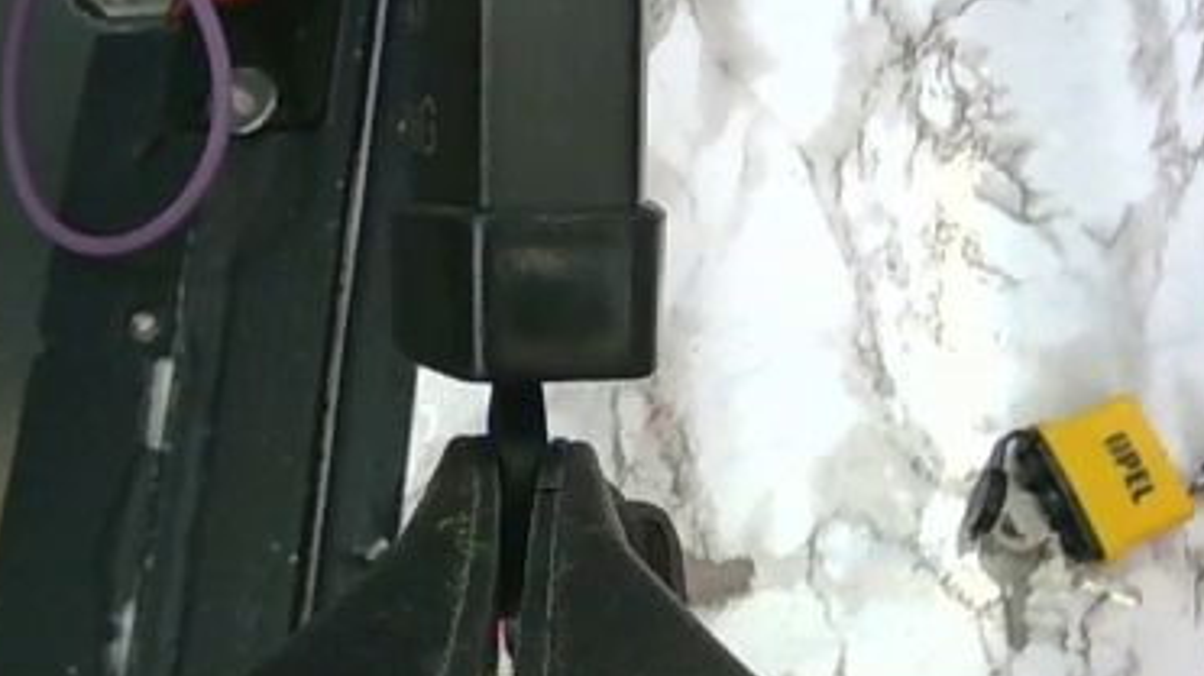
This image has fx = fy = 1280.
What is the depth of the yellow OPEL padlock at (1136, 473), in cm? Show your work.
Physical size ≈ 4.4 cm
Edge pixels: (1114, 399), (1155, 535)
Size in the image = √((1155 − 1114)² + (535 − 399)²) = 142 px
Distance from the camera = focal length × physical size / size in the image = 1280 × 4.4 / 142 = 39.7 cm
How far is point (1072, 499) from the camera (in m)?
0.397
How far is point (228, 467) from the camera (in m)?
0.483
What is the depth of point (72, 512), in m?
0.487
